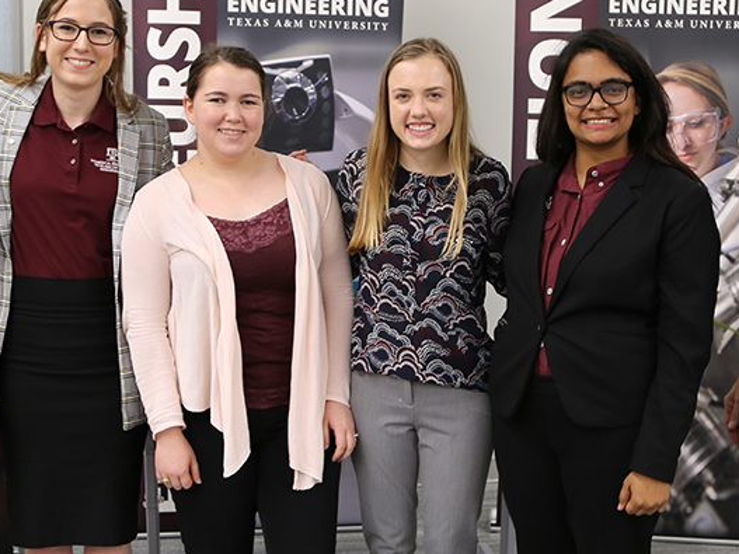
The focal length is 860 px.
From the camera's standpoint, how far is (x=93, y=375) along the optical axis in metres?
2.06

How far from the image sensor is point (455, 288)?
1.98 meters

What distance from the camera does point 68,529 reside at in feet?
6.87

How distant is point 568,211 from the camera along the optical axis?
188 cm

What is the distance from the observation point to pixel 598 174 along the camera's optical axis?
1.84m

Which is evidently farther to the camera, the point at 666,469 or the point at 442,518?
the point at 442,518

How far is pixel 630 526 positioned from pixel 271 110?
201 cm

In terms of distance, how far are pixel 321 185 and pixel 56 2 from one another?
0.75 metres

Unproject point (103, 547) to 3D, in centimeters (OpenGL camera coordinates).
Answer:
(-66, -67, -217)

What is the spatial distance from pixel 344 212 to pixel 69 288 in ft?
2.22

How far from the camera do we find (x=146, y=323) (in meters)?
1.92

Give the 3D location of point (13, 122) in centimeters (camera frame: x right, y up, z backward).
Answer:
(-85, 37, -206)

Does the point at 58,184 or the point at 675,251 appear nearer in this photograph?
the point at 675,251

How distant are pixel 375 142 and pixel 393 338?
0.47m

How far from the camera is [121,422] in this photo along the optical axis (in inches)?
82.9

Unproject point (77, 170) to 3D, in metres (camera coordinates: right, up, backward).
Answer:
(-0.70, 0.26, -2.06)

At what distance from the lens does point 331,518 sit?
79.3 inches

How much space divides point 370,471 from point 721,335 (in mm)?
1821

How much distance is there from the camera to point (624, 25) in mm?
3118

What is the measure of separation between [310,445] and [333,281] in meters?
0.38
